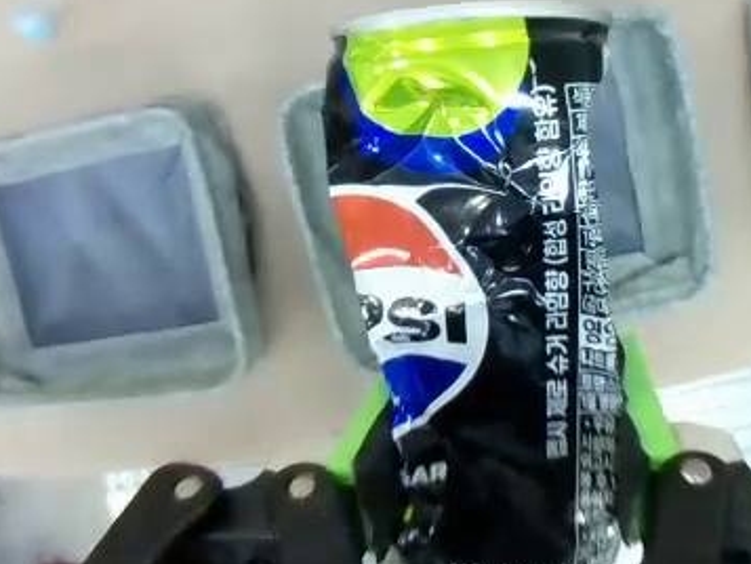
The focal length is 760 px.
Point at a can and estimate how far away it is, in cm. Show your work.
Position in the image: (457, 108)
Opposite edges: (360, 306), (606, 295)
Span in pixels = √((606 - 360)² + (306 - 295)²) = 246 px
Physical span ≈ 4.0 cm
Depth = focal length · physical span / span in pixels = 760 · 4.0 / 246 = 12.4 cm
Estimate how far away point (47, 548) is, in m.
1.673
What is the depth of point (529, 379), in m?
0.120
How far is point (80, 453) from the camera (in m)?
0.655
